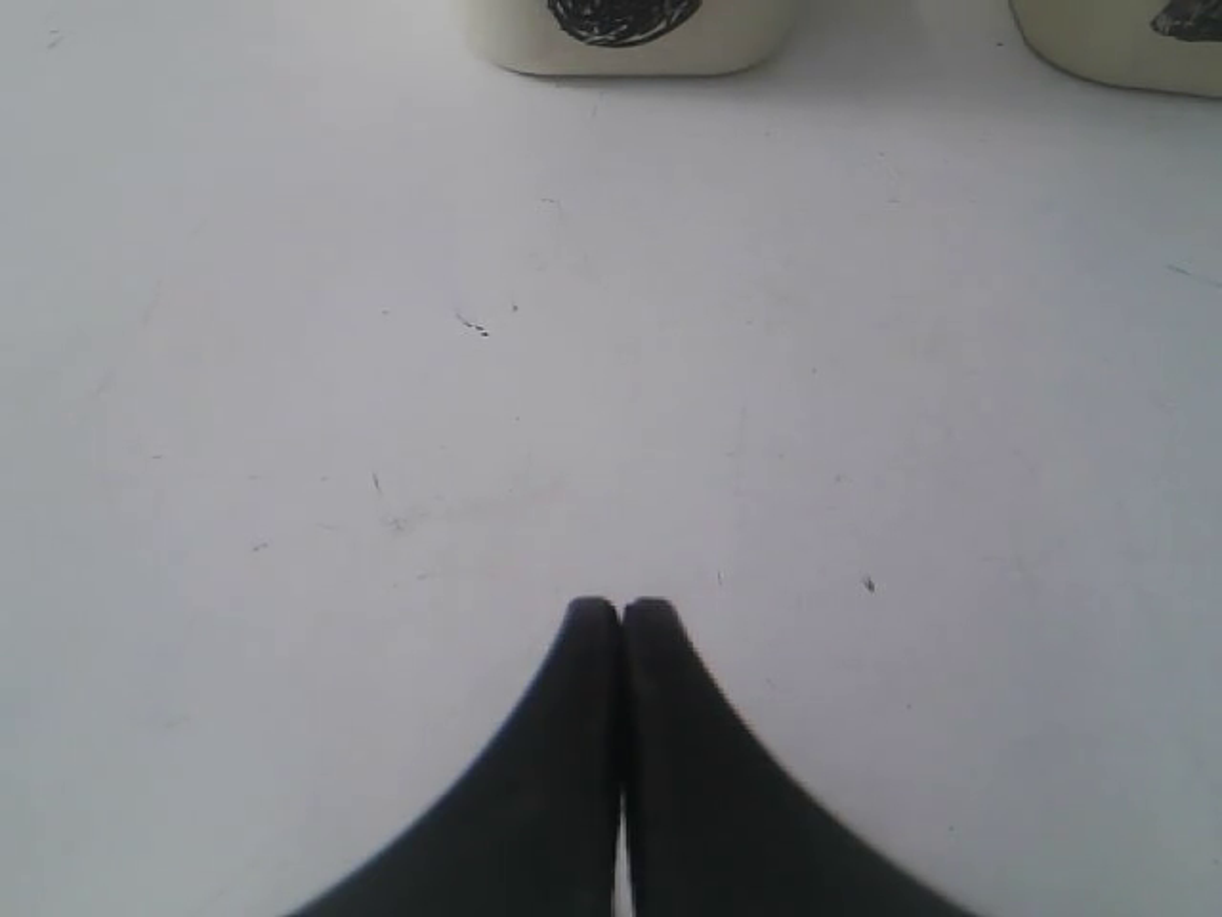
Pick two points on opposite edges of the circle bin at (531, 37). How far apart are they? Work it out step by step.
True size: about 14.2 cm
Opposite edges: (470, 37), (783, 37)
Size in pixels = 783 - 470 = 313 px
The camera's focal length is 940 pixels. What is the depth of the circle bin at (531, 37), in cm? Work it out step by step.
Distance = focal length * true size / size in pixels = 940 * 14.2 / 313 = 42.6 cm
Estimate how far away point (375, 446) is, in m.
0.274
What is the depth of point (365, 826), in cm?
20.2
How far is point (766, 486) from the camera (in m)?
0.274
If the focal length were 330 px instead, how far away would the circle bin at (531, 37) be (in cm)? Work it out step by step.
Distance = focal length * true size / size in pixels = 330 * 14.2 / 313 = 15.0 cm
